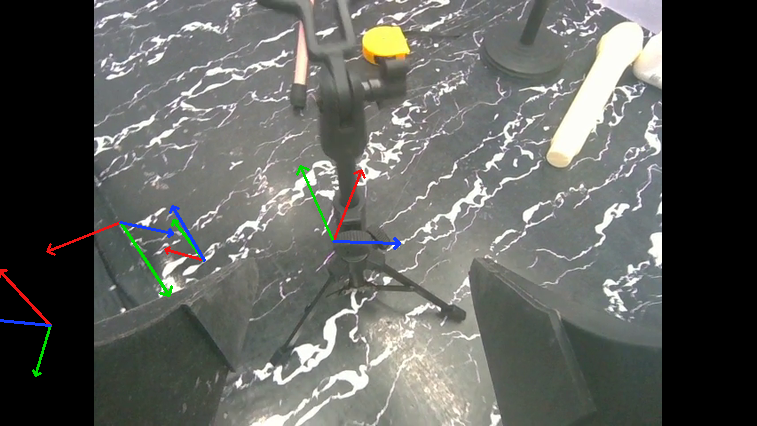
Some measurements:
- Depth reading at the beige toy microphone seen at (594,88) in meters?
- 0.451 m
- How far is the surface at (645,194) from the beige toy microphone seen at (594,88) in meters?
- 0.135 m
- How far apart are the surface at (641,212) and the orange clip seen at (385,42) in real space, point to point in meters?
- 0.358 m
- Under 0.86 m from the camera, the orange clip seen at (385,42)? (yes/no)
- yes
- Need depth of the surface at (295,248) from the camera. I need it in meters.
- 0.380 m
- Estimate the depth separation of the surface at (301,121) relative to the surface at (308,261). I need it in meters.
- 0.087 m
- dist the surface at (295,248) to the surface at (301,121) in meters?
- 0.166 m
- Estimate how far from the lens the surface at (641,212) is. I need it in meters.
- 0.406 m
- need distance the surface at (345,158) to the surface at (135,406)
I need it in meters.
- 0.124 m
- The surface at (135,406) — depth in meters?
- 0.069 m
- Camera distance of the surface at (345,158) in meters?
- 0.173 m
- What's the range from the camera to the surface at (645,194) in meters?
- 0.416 m
